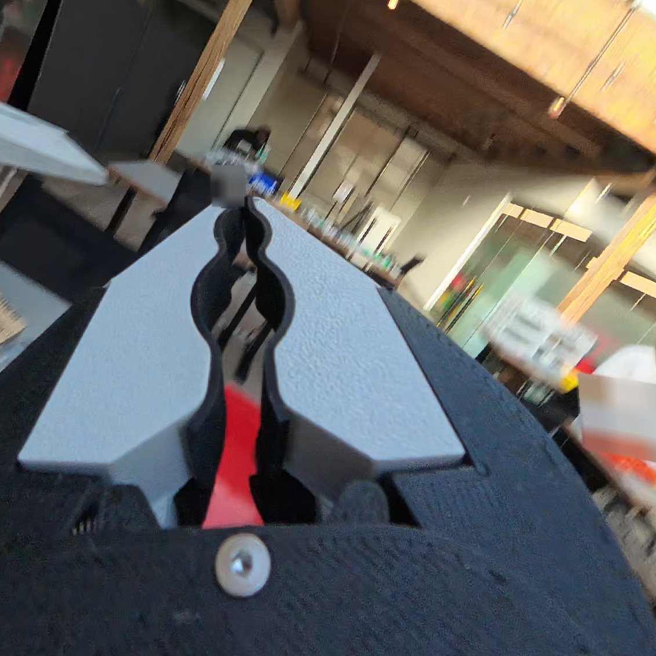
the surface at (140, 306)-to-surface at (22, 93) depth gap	298.9 centimeters
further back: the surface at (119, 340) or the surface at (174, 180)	the surface at (174, 180)
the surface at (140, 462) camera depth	6.6 centimeters
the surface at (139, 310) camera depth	8.6 centimeters
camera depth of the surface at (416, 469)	7.1 centimeters
